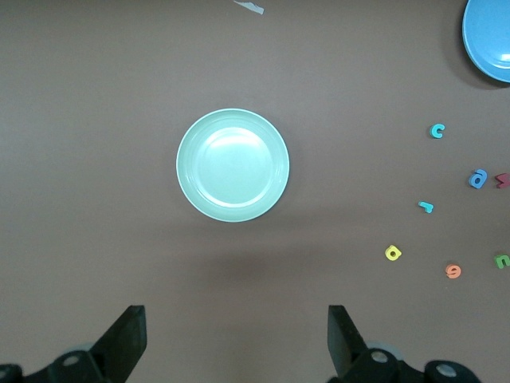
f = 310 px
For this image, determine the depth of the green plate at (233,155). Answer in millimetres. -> 553 millimetres
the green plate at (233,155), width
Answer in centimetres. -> 19.6 centimetres
